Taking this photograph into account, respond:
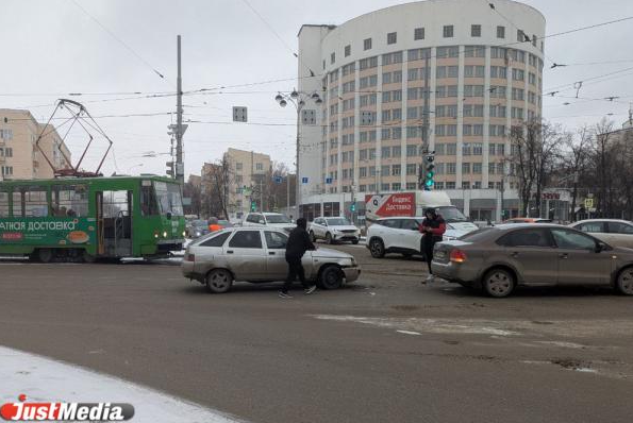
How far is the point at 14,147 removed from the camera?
254ft

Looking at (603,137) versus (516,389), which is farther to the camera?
(603,137)

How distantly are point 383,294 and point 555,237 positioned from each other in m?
3.82

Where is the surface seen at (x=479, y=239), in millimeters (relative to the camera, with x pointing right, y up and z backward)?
(3441, -597, -10551)

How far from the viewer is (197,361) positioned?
582 cm

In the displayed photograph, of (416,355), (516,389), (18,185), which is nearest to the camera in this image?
(516,389)

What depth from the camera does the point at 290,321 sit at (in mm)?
8111

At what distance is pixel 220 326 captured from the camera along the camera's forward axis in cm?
770

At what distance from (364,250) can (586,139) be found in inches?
1245

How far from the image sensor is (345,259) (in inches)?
455

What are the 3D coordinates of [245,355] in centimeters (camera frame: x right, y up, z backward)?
(-87, -176, -610)

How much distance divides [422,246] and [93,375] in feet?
29.4

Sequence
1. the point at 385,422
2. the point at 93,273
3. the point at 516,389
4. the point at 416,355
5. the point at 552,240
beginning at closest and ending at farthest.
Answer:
the point at 385,422 → the point at 516,389 → the point at 416,355 → the point at 552,240 → the point at 93,273

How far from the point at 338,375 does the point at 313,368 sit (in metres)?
0.38

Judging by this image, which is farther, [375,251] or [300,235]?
[375,251]

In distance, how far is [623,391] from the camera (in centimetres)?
490

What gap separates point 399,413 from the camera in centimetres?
432

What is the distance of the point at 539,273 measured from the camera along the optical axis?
1029 centimetres

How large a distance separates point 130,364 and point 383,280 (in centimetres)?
840

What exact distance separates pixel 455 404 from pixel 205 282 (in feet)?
24.6

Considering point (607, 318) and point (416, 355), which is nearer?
point (416, 355)

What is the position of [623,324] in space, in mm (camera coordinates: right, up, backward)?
(4890, -1803, -7940)

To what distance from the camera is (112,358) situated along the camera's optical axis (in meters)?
5.91
